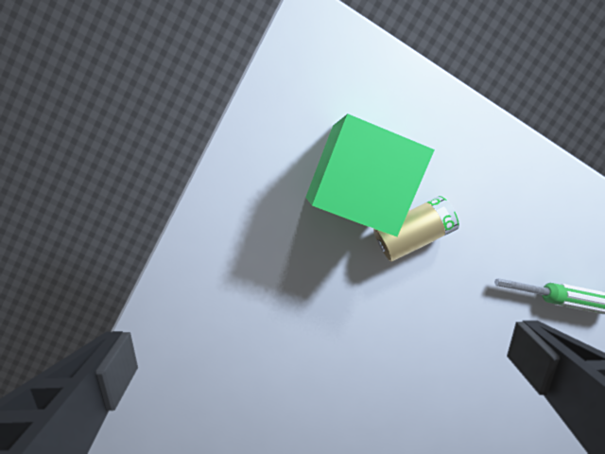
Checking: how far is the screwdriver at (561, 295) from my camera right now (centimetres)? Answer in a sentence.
From the viewpoint of this photo, the screwdriver at (561, 295) is 24.6 cm away.
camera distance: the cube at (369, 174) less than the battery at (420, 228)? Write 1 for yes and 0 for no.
1
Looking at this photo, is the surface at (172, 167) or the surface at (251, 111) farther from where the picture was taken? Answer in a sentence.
Checking the surface at (172, 167) against the surface at (251, 111), the farther from the camera turns out to be the surface at (172, 167).
